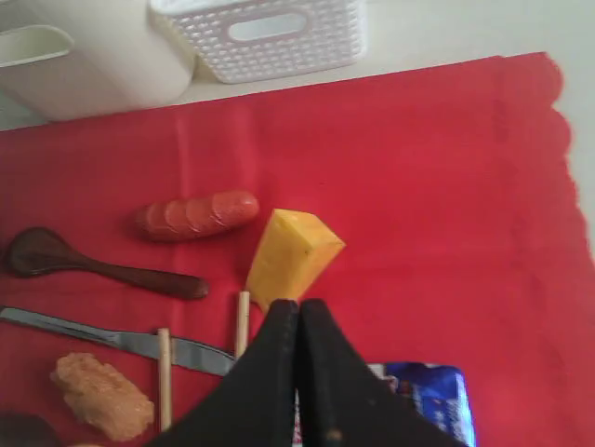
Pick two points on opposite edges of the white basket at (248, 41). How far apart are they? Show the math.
Physical span ≈ 12.6 cm
Edges: (189, 41), (365, 41)
Span in the image = 365 − 189 = 176 px
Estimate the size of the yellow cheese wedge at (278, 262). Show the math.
Physical span ≈ 6.6 cm
Edges: (251, 293), (318, 218)
Span in the image = √((318 − 251)² + (293 − 218)²) = 101 px
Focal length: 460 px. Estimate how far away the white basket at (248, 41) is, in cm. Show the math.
Distance = focal length × physical span / span in the image = 460 × 12.6 / 176 = 32.9 cm
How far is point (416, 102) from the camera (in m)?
0.32
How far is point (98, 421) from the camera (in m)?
0.28
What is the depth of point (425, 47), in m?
0.35
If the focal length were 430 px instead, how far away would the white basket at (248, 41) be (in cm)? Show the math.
Distance = focal length × physical span / span in the image = 430 × 12.6 / 176 = 30.8 cm
